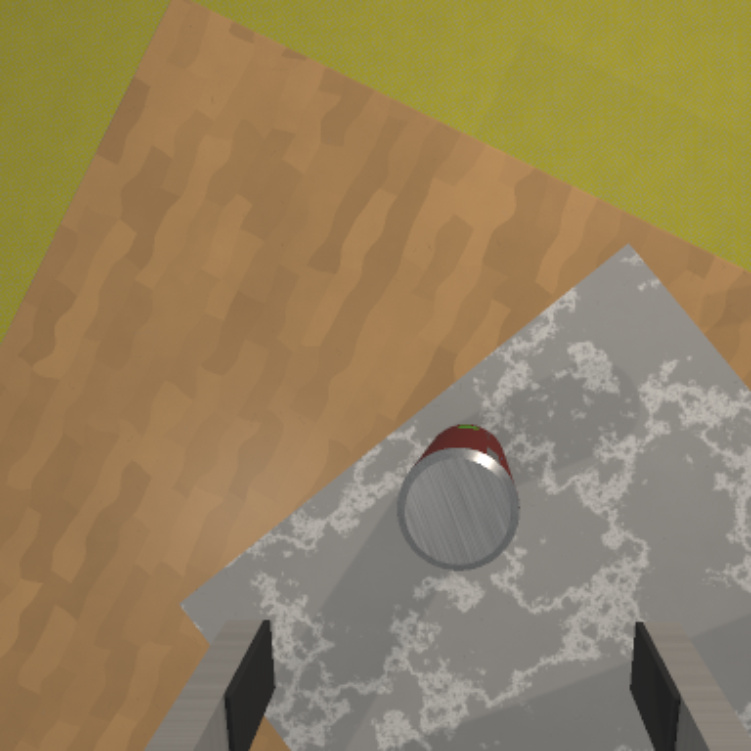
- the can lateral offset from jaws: 0.3 centimeters to the right
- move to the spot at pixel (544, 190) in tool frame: 6.0 centimeters to the right / 11.8 centimeters up / 29.3 centimeters forward
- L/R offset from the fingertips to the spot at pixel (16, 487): 30.4 centimeters to the left
